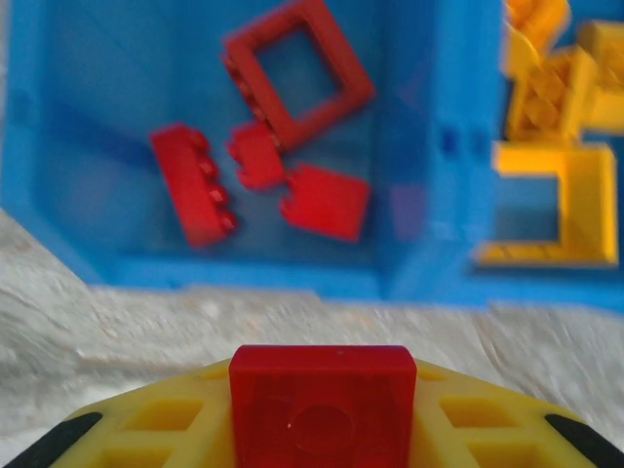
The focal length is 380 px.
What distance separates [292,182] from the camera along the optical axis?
203 mm

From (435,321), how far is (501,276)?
0.063m

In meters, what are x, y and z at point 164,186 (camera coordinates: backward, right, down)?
(-0.223, -0.089, -0.028)

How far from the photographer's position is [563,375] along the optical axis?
244 millimetres

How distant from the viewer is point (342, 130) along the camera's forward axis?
22.9 cm

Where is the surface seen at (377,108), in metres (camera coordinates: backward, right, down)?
(-0.225, 0.036, -0.074)

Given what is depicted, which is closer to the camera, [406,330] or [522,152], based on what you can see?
[522,152]

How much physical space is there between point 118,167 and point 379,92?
14.7 cm

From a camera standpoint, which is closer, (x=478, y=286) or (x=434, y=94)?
(x=434, y=94)

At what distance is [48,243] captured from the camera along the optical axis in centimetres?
14.0

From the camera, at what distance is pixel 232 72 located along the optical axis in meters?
0.209

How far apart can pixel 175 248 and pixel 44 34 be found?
5.02 inches

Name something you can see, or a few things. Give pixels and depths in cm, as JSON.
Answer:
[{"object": "small red lego", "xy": [322, 390], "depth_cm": 6.6}]

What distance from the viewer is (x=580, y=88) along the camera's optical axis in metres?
0.209

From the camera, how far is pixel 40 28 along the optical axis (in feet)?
0.404

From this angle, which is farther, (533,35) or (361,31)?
(361,31)

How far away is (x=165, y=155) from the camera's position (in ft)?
0.655

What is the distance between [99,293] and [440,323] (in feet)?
0.696
